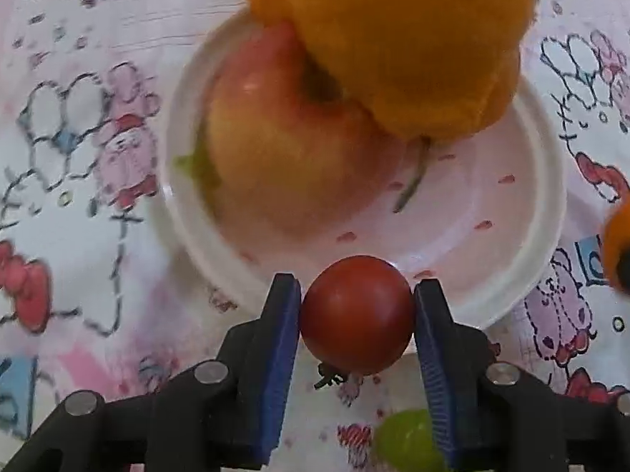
If you covered the right half of this photo with your hand, would most of the pink cartoon-print cloth near (23, 270) still be visible?
Answer: Yes
In OpenGL-style texture coordinates with v = 0 at the bottom of the image, which has the smaller v, the cherry tomato near (357, 312) or the apple near (302, 154)?
Answer: The cherry tomato
